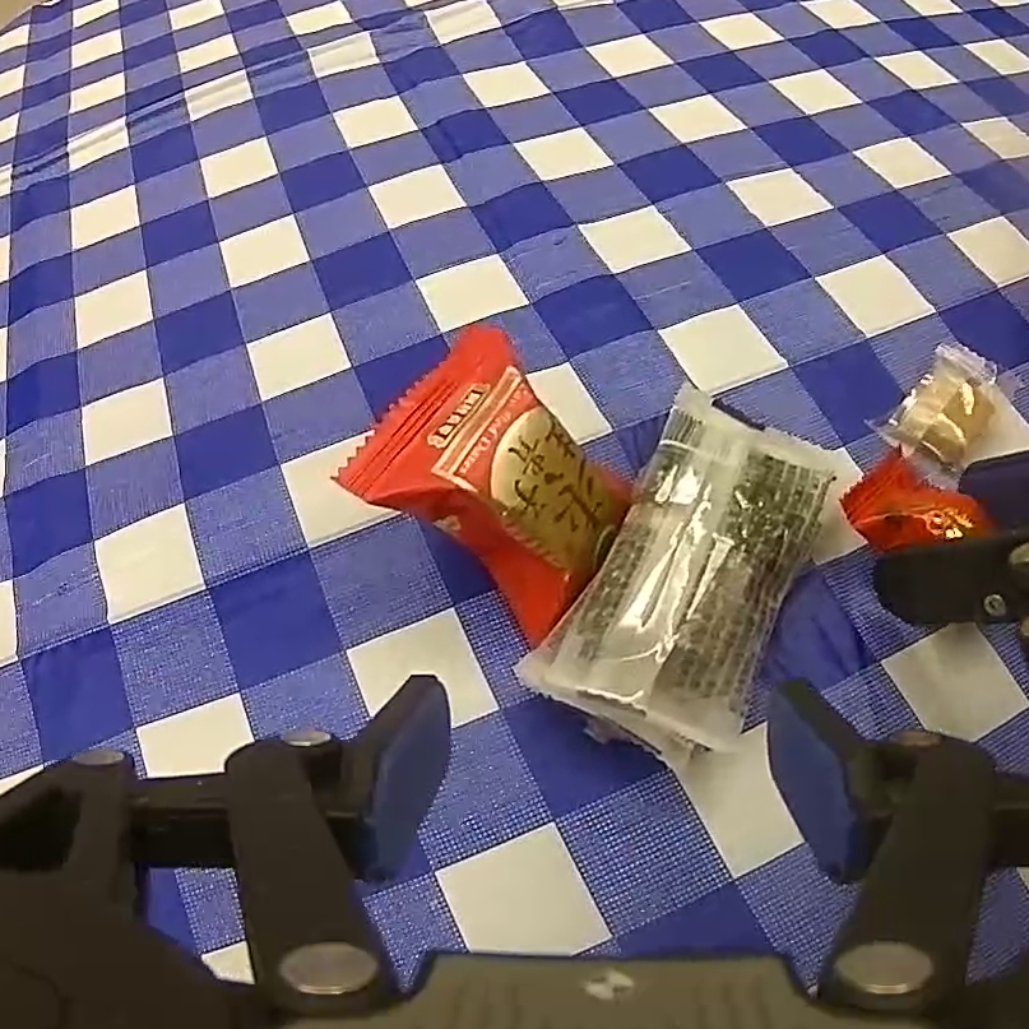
<question>To avoid crossing, the arm entering from the image's right edge should take which object, the small red candy located at (914, 510) or the large red packet located at (494, 482)? Answer in JSON.</question>
<answer>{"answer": "the small red candy"}</answer>
<question>If the image were rotated 90 degrees counterclockwise, would the large red packet located at (494, 482) be below or above the small red candy located at (914, 510)? Answer in JSON.</question>
<answer>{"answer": "below"}</answer>
<question>Pulling the dark bar toward the side edge of the photo it's closest to: right or left? Answer in JSON.</question>
<answer>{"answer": "right"}</answer>
<question>If the image were mirrored left to right before planning, on which side, left or right, would the dark bar appear? Answer in JSON.</question>
<answer>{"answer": "left"}</answer>
